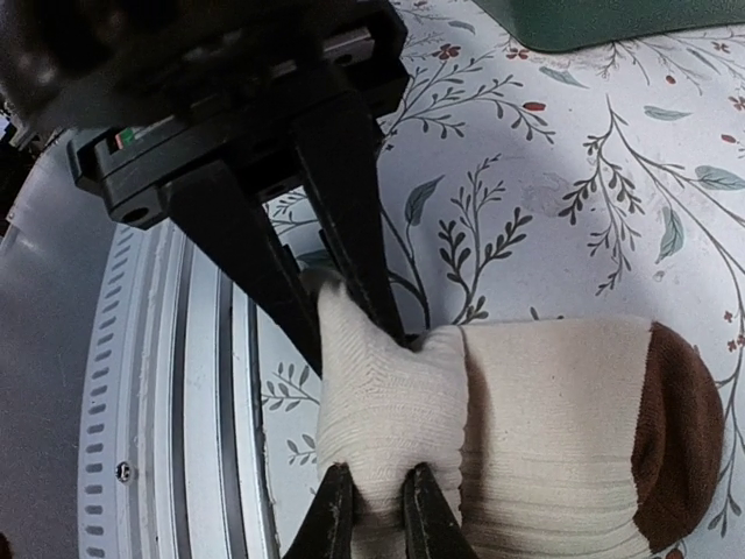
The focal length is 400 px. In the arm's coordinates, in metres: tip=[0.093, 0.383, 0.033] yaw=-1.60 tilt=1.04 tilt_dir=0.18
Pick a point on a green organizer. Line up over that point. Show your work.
Green organizer: at (552, 26)
Going straight down, the gripper lands at: (379, 479)
Error right in the image ≈ 0.105 m
Error up in the image ≈ 0.199 m
Image right, in the arm's axes = (cos(yaw), sin(yaw)) = (cos(-1.60), sin(-1.60)) = (-0.029, -1.000)
Image up, in the arm's axes = (-sin(yaw), cos(yaw)) = (1.000, -0.029)
Move = error right * image right + error up * image up = 0.105 * (-0.029, -1.000) + 0.199 * (1.000, -0.029) = (0.196, -0.111) m
Goal = tip + move = (0.093, 0.383) + (0.196, -0.111) = (0.289, 0.272) m
Distance to move = sqrt(0.196^2 + (-0.111)^2) = 0.225 m
Lined up before the move (within 0.02 m)? 0.225 >= 0.02, so no
